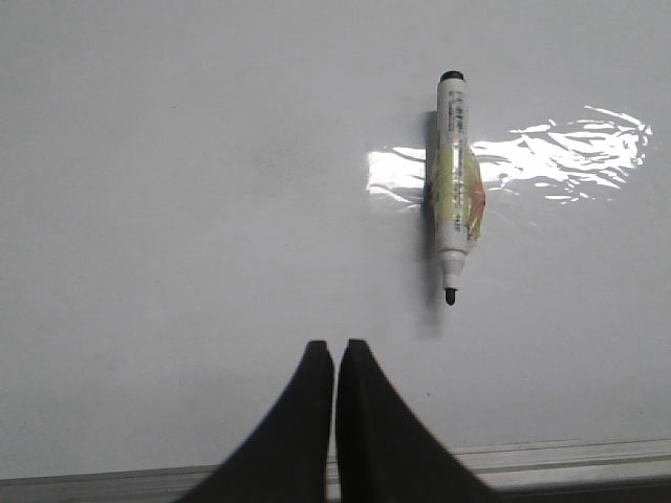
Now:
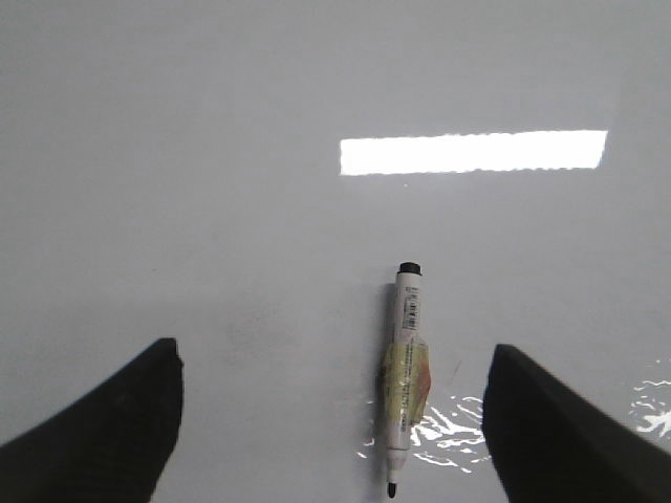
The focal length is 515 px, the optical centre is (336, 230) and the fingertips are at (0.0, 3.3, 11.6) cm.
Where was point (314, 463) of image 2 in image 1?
[357, 288]
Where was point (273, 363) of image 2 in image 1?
[306, 190]
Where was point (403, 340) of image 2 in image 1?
[450, 141]
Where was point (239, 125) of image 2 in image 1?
out of view
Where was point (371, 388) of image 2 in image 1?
[417, 212]
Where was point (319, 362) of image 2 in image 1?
[356, 187]
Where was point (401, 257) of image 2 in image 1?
[439, 71]
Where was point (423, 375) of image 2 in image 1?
[475, 185]
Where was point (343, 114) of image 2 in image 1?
out of view
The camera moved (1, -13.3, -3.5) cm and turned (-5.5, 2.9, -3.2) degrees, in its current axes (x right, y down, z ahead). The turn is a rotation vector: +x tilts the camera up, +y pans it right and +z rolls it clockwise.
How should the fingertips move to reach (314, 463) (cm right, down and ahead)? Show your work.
Same point in image 1: (357, 288)
Lens distortion: small
Corrected for the turn = (357, 288) rotated by (5.5, -2.9, 3.2) degrees = (329, 239)
Disparity in y = 239 - 463 = -224 px
Pixels from centre = 239 - 230 = 9 px
Depth = (focal length × move down - pixels from centre × move ahead) / disparity = (515 × (-13.3) - 9 × (-3.5)) / (-224) = (-6849.5 - (-31.5)) / (-224) = -6818 / (-224) = 30.4 cm
Right of the camera ≈ -1.3 cm
Down from the camera ≈ 13.6 cm
From the fingertips = (right, down, depth) - fingertips = (-1.3, 13.6, 30.4) - (0.0, 3.3, 11.6) = (-1.3, 10.3, 18.8) cm
Between the fingers? no
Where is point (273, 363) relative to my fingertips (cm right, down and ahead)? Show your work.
Same point in image 1: (306, 190)
Lens distortion: small
Corrected for the turn = (306, 190) rotated by (5.5, -2.9, 3.2) degrees = (283, 137)
Disparity in y = 137 - 363 = -226 px
Pixels from centre = 137 - 230 = -93 px
Depth = (focal length × move down - pixels from centre × move ahead) / disparity = (515 × (-13.3) - (-93) × (-3.5)) / (-226) = (-6849.5 - 325.5) / (-226) = -7175 / (-226) = 31.7 cm
Right of the camera = (x - centre x) × depth / focal length = (273 - 336) × 31.7 / 515 = -3.9 cm
Down from the camera = (y - centre y) × depth / focal length = (363 - 230) × 31.7 / 515 = 8.2 cm
From the fingertips = (right, down, depth) - fingertips = (-3.9, 8.2, 31.7) - (0.0, 3.3, 11.6) = (-3.9, 4.9, 20.1) cm
Between the fingers? no
